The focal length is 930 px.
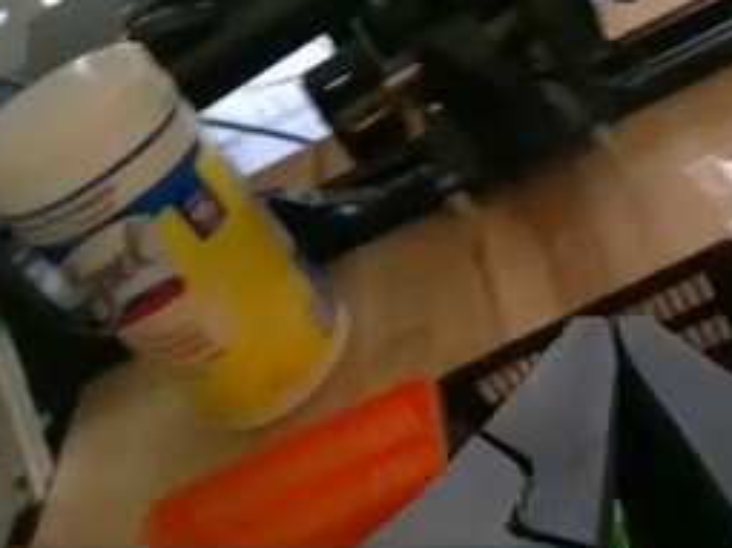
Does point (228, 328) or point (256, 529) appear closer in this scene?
point (256, 529)

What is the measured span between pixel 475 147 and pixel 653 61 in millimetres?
137

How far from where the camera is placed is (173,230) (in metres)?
0.49

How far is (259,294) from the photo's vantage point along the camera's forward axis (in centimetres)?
52.9

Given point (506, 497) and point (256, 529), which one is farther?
point (256, 529)

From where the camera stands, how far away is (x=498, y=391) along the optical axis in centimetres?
43.5

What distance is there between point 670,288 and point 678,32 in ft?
0.95

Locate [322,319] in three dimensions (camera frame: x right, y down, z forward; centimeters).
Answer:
(-2.2, 2.6, 56.6)

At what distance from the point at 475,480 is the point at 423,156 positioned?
24.37 inches

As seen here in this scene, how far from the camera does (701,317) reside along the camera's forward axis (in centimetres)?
41.0

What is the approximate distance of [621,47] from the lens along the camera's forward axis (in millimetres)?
623

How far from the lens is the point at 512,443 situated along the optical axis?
0.07 metres

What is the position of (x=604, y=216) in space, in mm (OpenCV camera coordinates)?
(142, -34, 538)

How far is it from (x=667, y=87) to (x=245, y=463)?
1.163 feet

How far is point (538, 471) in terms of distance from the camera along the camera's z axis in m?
0.07

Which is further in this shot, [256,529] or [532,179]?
[532,179]

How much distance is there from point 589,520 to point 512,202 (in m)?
0.55

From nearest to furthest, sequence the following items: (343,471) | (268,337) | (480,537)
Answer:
(480,537) → (343,471) → (268,337)

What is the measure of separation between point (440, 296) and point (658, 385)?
1.598 ft

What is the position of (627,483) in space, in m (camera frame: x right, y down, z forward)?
(0.026, 0.021, 0.090)

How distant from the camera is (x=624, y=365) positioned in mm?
87

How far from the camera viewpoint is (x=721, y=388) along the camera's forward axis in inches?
3.14

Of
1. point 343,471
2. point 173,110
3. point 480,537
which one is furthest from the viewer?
point 173,110
